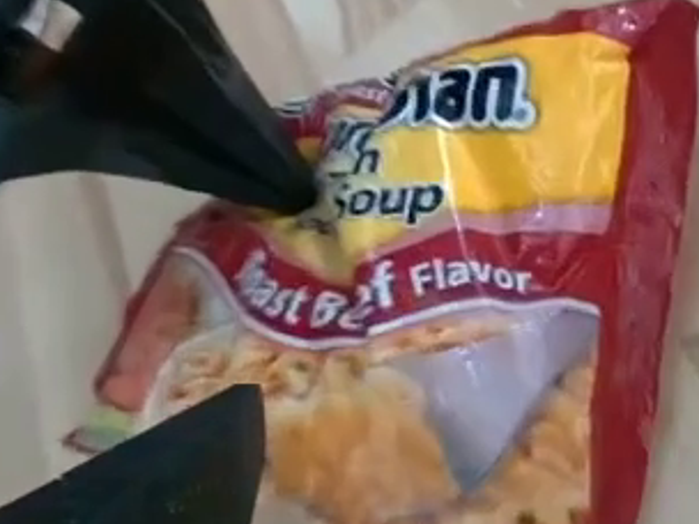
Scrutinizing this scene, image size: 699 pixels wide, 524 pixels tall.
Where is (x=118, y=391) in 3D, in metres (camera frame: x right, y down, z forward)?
(-0.055, 0.032, 0.191)

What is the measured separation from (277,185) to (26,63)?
60 millimetres

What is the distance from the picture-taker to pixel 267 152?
0.192 m

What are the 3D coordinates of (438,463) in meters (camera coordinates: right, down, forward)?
(0.017, 0.038, 0.141)

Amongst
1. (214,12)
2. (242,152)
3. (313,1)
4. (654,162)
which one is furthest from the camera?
(214,12)

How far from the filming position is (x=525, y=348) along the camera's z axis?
0.450 ft

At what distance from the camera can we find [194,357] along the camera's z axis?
17.6cm

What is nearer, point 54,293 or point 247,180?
point 247,180

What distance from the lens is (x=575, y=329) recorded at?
0.135m

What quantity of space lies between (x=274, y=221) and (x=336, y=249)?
0.105 feet

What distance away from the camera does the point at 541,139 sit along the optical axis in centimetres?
14.1

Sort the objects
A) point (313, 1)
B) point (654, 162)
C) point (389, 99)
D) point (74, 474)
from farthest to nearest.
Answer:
point (313, 1), point (389, 99), point (654, 162), point (74, 474)

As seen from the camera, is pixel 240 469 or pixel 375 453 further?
pixel 375 453

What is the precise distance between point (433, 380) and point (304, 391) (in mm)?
28

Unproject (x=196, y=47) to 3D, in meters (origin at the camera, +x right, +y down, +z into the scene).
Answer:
(-0.033, -0.048, 0.178)

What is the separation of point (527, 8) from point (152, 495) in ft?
0.552

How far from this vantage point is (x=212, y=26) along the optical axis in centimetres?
19.4

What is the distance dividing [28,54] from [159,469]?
130 millimetres

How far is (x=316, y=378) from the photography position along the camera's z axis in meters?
0.154

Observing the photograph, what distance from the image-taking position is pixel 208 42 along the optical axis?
185 mm

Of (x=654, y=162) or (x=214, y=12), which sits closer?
(x=654, y=162)

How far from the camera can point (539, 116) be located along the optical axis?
14.2 centimetres

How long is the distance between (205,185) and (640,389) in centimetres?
11.7
